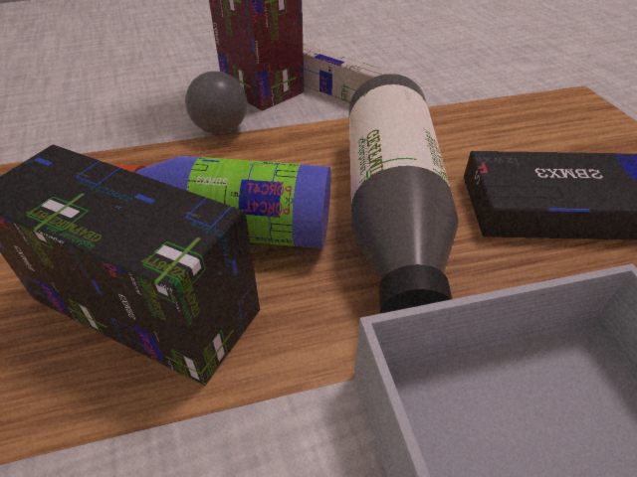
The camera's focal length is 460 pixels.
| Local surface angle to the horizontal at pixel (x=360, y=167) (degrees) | 57 |
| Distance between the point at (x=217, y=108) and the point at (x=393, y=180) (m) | 0.150 |
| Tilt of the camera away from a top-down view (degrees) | 45 |
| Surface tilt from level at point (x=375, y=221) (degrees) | 52 |
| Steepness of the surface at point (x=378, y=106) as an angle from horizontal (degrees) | 23 |
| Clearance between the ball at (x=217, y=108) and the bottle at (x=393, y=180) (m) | 0.073 |
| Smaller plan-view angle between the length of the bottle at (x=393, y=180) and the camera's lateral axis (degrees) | 88 |
